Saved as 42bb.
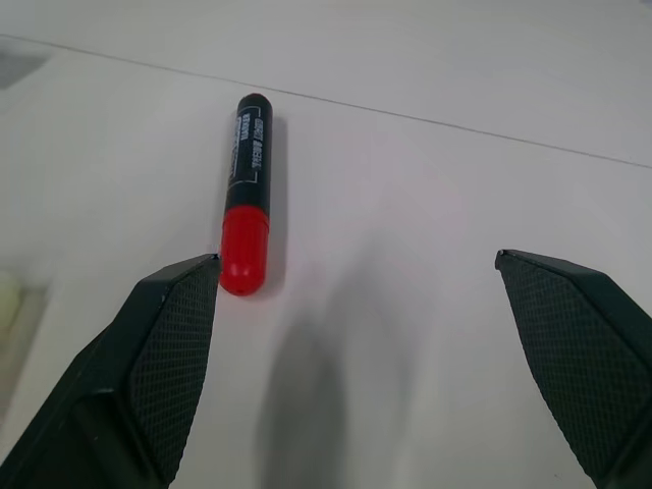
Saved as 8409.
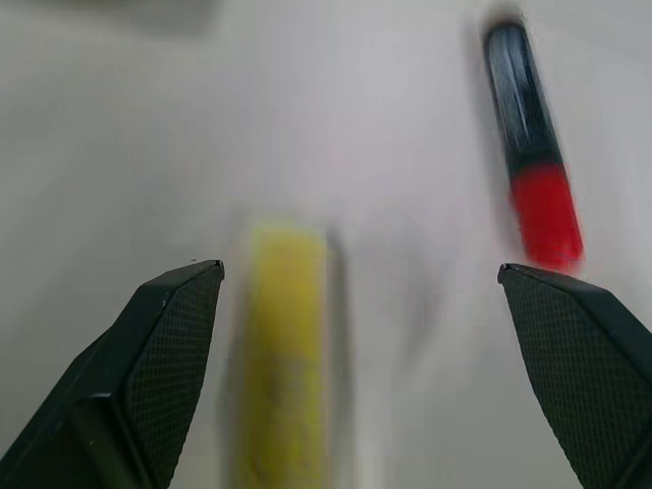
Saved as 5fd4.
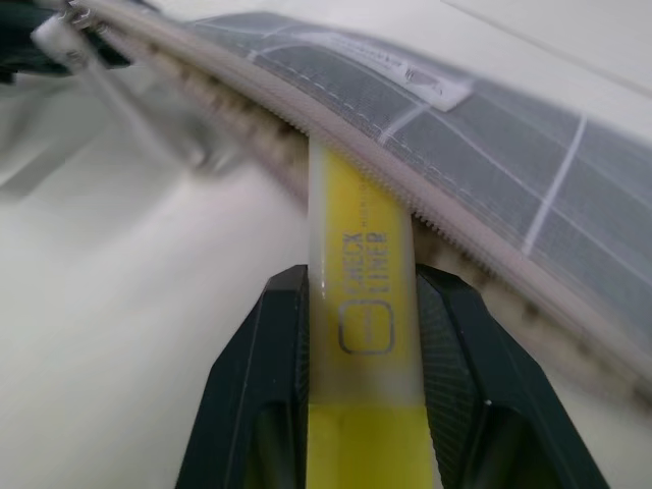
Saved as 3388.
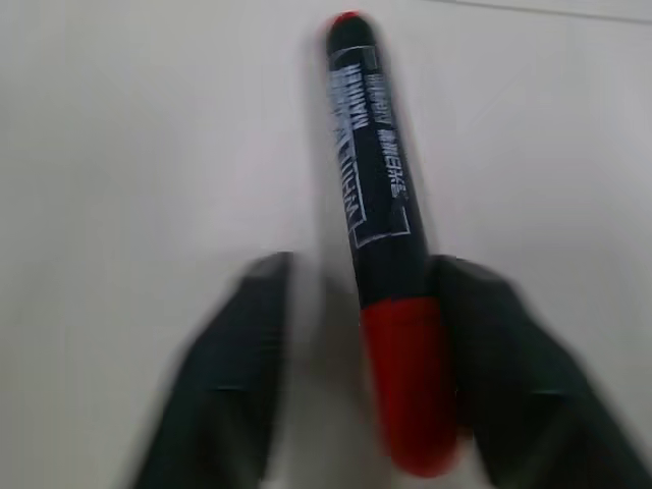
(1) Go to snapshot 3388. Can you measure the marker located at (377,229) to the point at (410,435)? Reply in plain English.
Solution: Measured point to point, the marker located at (377,229) and the point at (410,435) are 0.044 m apart.
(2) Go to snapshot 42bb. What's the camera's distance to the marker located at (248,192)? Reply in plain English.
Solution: The z-distance from the camera to the marker located at (248,192) is 0.163 m.
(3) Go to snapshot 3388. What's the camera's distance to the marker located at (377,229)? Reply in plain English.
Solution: The marker located at (377,229) is at a depth of 0.095 m.
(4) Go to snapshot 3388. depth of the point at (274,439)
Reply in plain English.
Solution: The camera sees the point at (274,439) at a depth of 0.077 m.
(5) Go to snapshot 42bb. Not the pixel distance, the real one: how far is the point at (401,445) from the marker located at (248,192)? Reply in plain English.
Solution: distance from the point at (401,445) to the marker located at (248,192) is roughly 0.108 m
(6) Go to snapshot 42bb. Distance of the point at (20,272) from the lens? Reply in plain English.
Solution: The point at (20,272) is at a depth of 0.147 m.
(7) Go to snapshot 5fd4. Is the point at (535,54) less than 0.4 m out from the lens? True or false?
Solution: true
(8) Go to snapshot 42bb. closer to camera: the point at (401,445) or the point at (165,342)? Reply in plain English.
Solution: The nearer to the camera, of the point at (401,445) and the point at (165,342), is the point at (165,342).
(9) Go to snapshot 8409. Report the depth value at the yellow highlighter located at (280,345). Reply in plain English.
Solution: The yellow highlighter located at (280,345) is at a depth of 0.105 m.
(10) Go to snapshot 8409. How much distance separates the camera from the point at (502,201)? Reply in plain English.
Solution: In camera coordinates, the point at (502,201) has a depth of 0.142 m.
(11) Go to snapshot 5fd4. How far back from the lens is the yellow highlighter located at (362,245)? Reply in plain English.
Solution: The yellow highlighter located at (362,245) has a depth from the camera of 0.089 m.
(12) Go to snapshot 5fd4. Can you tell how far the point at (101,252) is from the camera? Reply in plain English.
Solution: The estimated depth of the point at (101,252) from the camera is 0.158 m.
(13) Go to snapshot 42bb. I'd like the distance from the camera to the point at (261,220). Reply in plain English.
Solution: The picture puts the point at (261,220) at a depth of 0.156 m.
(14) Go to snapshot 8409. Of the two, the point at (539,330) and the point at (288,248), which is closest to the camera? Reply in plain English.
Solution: For the point at (539,330) versus the point at (288,248), closer to the camera is the point at (539,330).
